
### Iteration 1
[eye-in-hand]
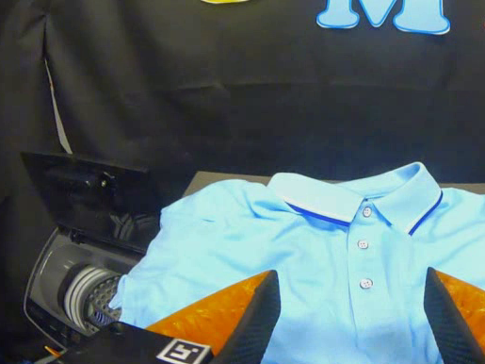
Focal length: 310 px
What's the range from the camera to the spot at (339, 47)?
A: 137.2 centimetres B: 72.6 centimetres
B: 72.6 centimetres

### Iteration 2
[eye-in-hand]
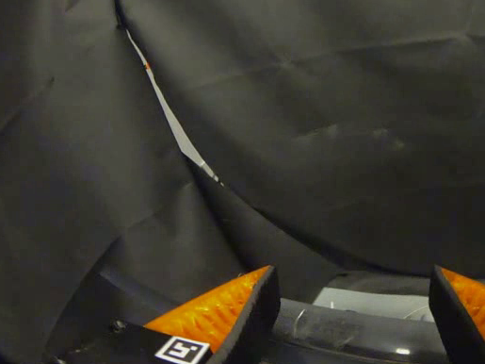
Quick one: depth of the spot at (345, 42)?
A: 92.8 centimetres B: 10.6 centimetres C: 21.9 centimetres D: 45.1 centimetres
D: 45.1 centimetres
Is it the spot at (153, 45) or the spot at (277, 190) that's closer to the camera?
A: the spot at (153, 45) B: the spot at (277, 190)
A: the spot at (153, 45)
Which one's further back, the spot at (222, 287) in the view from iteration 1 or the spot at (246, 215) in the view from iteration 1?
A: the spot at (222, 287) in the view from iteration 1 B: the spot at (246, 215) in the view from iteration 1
B: the spot at (246, 215) in the view from iteration 1
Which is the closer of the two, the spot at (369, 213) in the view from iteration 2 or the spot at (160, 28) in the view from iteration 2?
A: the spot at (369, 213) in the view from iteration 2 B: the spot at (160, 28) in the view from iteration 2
B: the spot at (160, 28) in the view from iteration 2

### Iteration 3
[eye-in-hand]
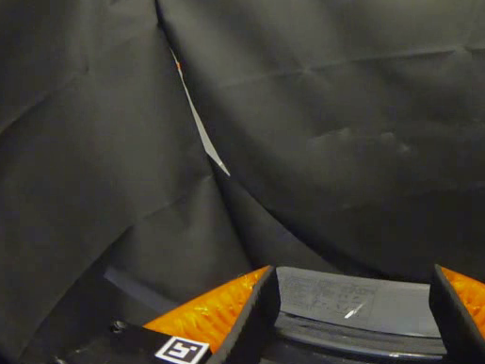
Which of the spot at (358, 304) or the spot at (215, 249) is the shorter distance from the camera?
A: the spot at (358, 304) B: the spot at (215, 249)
A: the spot at (358, 304)
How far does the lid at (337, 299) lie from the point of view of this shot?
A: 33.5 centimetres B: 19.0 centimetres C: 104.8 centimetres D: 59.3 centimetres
A: 33.5 centimetres

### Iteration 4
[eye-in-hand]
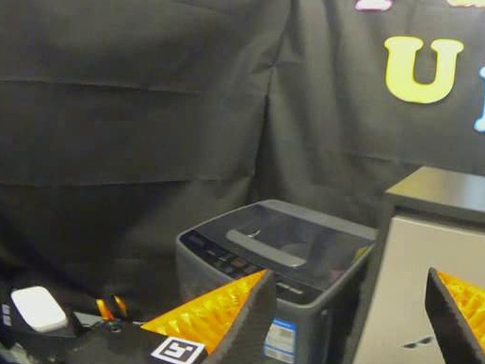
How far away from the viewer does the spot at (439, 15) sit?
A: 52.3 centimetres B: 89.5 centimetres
B: 89.5 centimetres
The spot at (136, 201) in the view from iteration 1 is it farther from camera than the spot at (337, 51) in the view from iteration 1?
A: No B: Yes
A: No
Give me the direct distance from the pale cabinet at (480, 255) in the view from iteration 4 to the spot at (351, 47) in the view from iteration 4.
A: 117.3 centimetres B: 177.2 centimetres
A: 117.3 centimetres
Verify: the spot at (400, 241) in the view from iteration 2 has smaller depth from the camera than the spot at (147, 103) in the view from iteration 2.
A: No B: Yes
A: No
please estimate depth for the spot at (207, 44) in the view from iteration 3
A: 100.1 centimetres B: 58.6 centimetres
B: 58.6 centimetres
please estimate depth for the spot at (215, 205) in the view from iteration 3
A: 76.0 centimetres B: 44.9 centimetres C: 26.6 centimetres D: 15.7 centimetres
A: 76.0 centimetres
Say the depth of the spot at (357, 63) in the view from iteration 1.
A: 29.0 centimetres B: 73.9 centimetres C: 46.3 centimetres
B: 73.9 centimetres
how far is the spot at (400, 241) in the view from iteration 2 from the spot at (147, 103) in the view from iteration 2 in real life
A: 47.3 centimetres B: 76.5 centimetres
B: 76.5 centimetres
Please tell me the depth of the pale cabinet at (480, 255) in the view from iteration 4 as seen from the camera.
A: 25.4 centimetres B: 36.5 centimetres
A: 25.4 centimetres
